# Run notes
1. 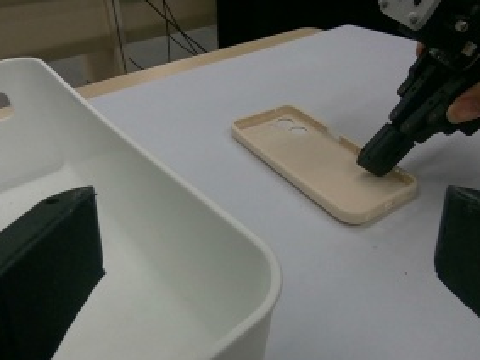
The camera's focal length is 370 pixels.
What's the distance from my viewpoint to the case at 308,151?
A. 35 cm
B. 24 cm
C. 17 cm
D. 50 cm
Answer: A. 35 cm
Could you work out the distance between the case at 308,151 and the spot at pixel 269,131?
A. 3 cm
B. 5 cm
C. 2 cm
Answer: B. 5 cm
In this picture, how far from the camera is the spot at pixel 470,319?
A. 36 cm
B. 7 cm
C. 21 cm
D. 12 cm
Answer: C. 21 cm
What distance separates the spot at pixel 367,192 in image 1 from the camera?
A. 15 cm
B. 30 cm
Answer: B. 30 cm
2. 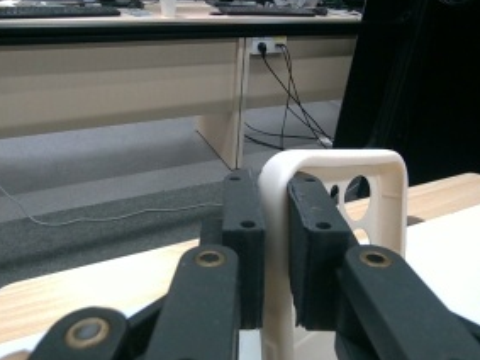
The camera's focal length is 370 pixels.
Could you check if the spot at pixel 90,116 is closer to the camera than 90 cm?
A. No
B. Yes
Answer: A. No
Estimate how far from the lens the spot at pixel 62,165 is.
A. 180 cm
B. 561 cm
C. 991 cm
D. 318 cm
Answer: A. 180 cm
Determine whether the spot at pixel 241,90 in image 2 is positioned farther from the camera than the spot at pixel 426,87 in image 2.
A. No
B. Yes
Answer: B. Yes
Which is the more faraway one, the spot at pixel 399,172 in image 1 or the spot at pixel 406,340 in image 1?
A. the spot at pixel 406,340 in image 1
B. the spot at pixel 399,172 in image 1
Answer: B. the spot at pixel 399,172 in image 1
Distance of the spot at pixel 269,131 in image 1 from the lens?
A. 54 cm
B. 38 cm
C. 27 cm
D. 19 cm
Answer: B. 38 cm
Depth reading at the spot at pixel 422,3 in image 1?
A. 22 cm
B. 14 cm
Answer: A. 22 cm
